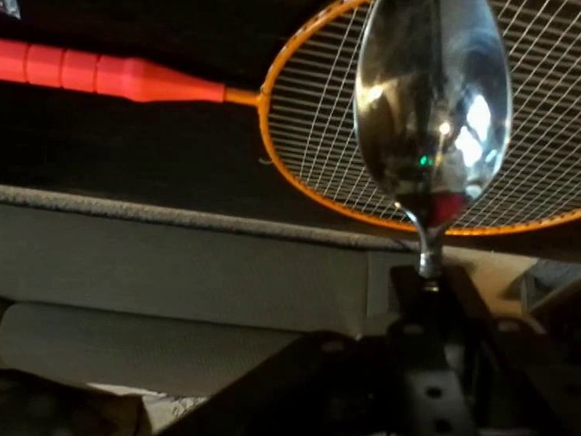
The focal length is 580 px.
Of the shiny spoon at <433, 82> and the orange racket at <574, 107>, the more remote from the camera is the orange racket.
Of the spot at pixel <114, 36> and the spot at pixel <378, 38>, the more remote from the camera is the spot at pixel <114, 36>.
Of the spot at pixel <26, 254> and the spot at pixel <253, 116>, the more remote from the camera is the spot at pixel <26, 254>.
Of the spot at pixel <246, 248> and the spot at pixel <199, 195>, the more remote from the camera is the spot at pixel <246, 248>.
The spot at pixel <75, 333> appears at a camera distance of 1.19 meters.
